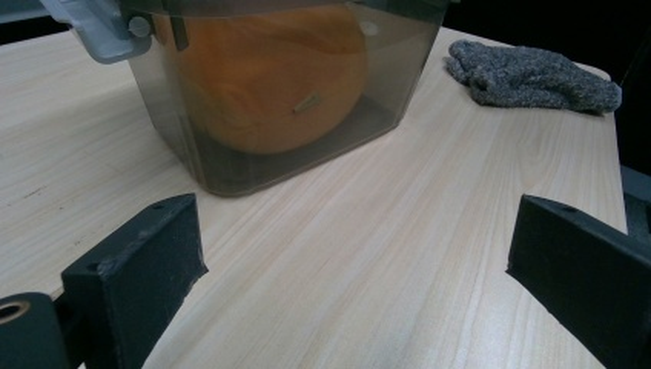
Tell me the distance between the camera and the spot at (521, 329). Measure in centimetres.
17.5 centimetres.
please estimate depth for the spot at (114, 292)
Measure in centimetres.
5.9 centimetres.
Between the spot at (519, 342) and the spot at (570, 156), how much farther out is the latter, in centimetres?
13.1 centimetres.
Does the camera see the spot at (598, 325) from a shorter distance than the spot at (198, 132)?
Yes.
